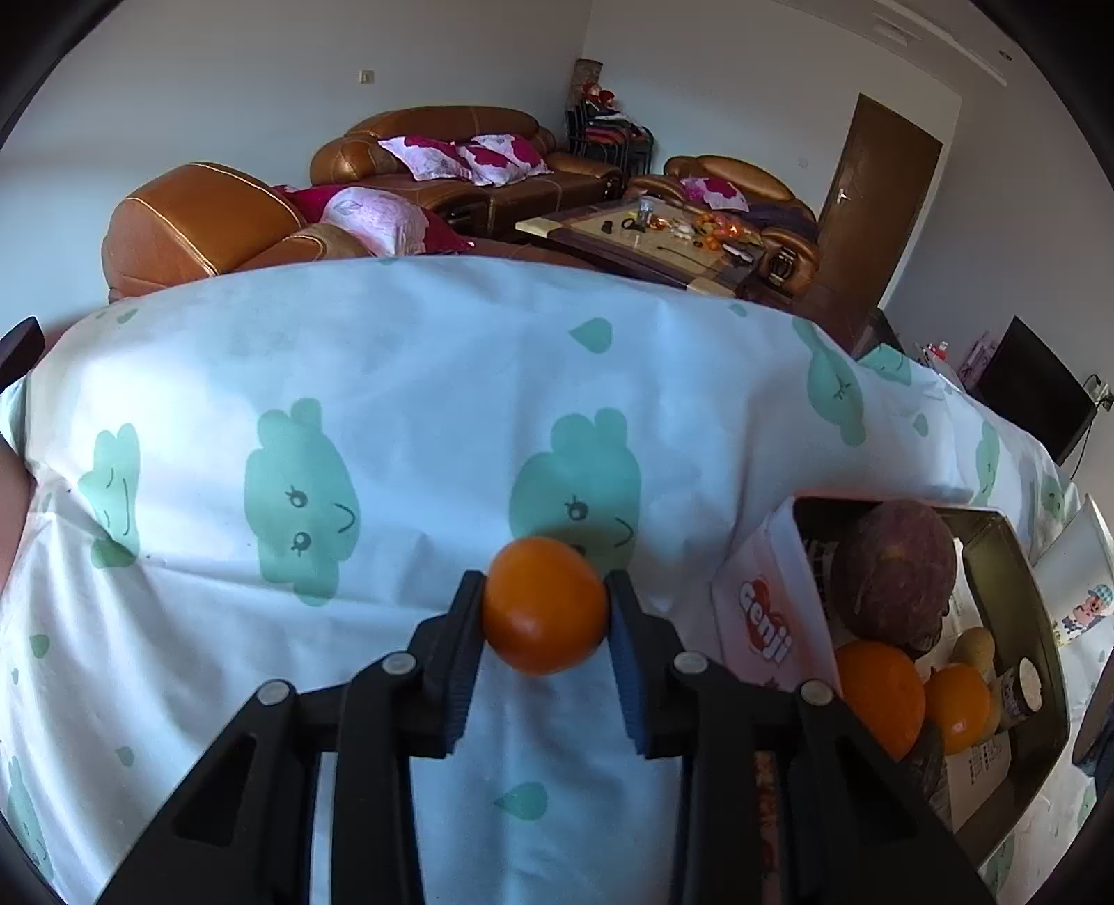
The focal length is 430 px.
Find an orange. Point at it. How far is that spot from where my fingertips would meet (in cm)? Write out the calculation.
Where the fingertips would meet: pixel (543, 587), depth: about 13.1 cm
Orange: pixel (543, 595), depth: about 10.0 cm
Forward = object depth - fingertip depth = 10.0 - 13.1 = -3.1 cm
Right of the fingertips: about 0.0 cm
Down from the fingertips: about -0.6 cm
Straight-line distance = sqrt(forward^2 + right^2 + down^2) = sqrt((-3.1)^2 + 0.0^2 + (-0.6)^2) = 3.2 cm
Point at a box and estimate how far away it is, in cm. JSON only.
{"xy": [771, 624], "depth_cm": 10.3}
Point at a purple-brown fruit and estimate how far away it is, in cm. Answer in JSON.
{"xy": [895, 560], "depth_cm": 9.4}
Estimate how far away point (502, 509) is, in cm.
13.1
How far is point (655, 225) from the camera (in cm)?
156.2
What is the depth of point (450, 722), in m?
0.069
